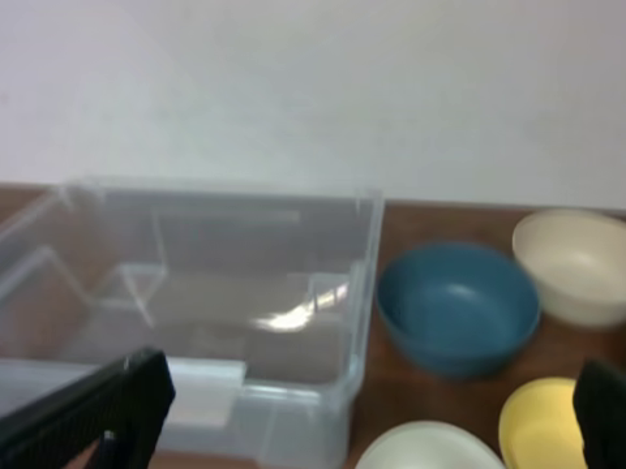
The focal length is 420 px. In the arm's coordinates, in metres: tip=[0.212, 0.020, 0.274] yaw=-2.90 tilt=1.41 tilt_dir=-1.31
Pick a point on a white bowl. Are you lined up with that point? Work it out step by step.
White bowl: at (424, 444)
Going straight down, the gripper lands: below the picture
Error right in the picture ≈ 0.026 m
Error up in the picture ≈ 0.127 m
Picture right, in the arm's axes = (cos(yaw), sin(yaw)) = (cos(-2.90), sin(-2.90)) = (-0.971, -0.239)
Picture up, in the arm's axes = (-sin(yaw), cos(yaw)) = (0.239, -0.971)
Move = error right × picture right + error up × picture up = 0.026 × (-0.971, -0.239) + 0.127 × (0.239, -0.971) = (0.005, -0.130) m
Goal = tip + move = (0.212, 0.020) + (0.005, -0.130) = (0.217, -0.110) m
Distance to move = √(0.005² + (-0.130)²) = 0.130 m
Lined up (within 0.02 m)? 0.130 ≥ 0.02, so no
